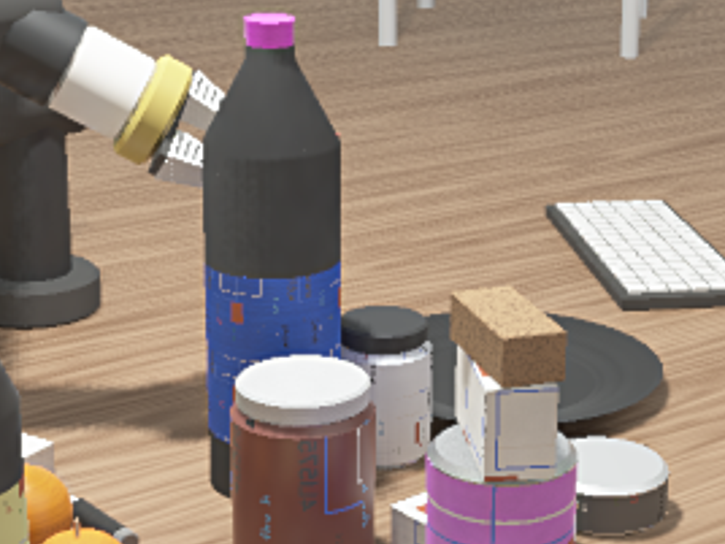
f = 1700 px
Q: Tell me the distance between the camera and the bottle at [269, 225]. Give it in cm. No need to be exact.
A: 106
Q: I'm wondering how far the point at [363, 290] is from the bottle at [269, 225]. Give it in cm. No need to be exact.
A: 48
Q: How much distance separates the camera from the jar at [304, 469], in cm? No need to be exact.
A: 99
